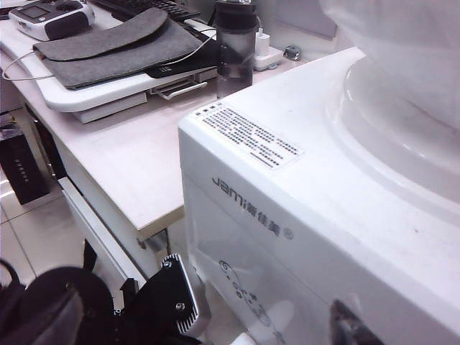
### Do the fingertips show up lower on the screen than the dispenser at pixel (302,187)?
yes

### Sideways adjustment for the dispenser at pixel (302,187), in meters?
0.043 meters right

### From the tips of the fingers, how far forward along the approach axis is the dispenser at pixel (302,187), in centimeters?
8.1 centimeters

